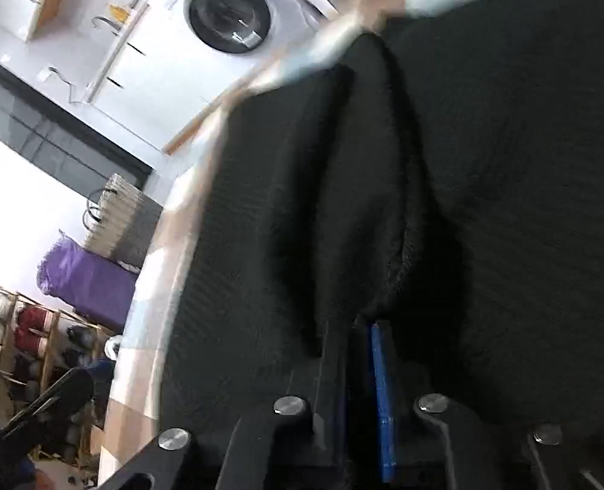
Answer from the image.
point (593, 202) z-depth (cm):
11
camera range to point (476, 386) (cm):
12
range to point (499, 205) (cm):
14
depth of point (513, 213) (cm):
14
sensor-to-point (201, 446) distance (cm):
8
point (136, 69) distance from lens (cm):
250
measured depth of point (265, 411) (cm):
9
